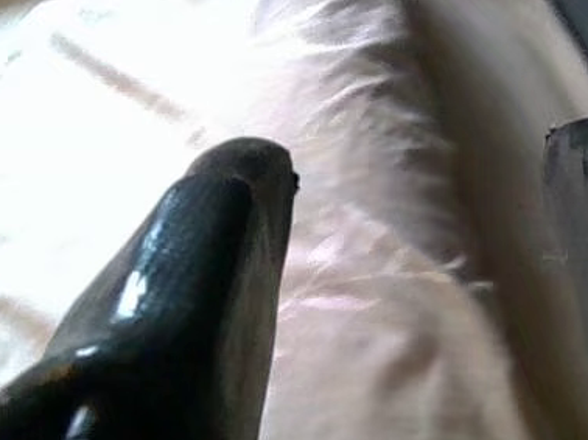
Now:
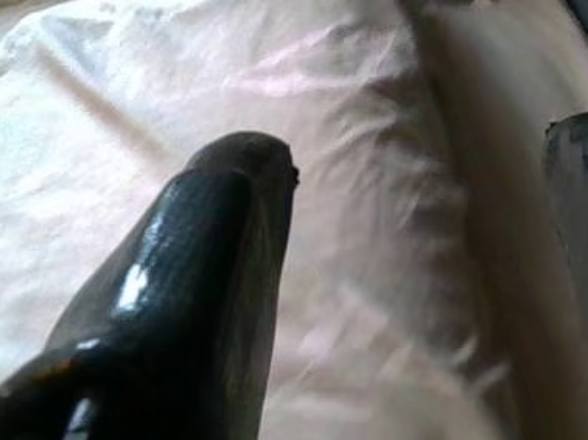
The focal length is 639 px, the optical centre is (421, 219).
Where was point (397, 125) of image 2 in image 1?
[389, 83]
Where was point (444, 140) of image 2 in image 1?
[430, 100]
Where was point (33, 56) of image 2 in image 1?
[45, 44]
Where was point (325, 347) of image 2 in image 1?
[334, 252]
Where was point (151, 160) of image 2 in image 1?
[167, 120]
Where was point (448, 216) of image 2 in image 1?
[437, 159]
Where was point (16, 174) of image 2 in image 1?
[40, 141]
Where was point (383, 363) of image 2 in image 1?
[384, 261]
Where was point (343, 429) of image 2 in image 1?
[352, 315]
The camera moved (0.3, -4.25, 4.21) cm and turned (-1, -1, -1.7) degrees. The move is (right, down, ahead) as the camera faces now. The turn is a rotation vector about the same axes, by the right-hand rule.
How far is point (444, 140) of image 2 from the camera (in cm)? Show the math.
Same point in image 1: (430, 100)
Lens distortion: small
Without the rotation = (430, 100) rotated by (1, 1, 1.7) degrees = (445, 89)
Parallax in y = 89 - 140 = -51 px
Pixels from centre = 89 - 219 = -130 px
Depth = (focal length * move down - pixels from centre * move ahead) / parallax = (639 * (-4.25) - (-130) * 4.21) / (-51) = (-2715.75 - (-547.3)) / (-51) = -2168.45 / (-51) = 42.5 cm
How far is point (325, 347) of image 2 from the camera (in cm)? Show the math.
Same point in image 1: (334, 252)
Lens distortion: small
Without the rotation = (334, 252) rotated by (1, 1, 1.7) degrees = (345, 238)
Parallax in y = 238 - 347 = -109 px
Pixels from centre = 238 - 219 = 19 px
Depth = (focal length * move down - pixels from centre * move ahead) / parallax = (639 * (-4.25) - 19 * 4.21) / (-109) = (-2715.75 - 79.99) / (-109) = -2795.74 / (-109) = 25.6 cm
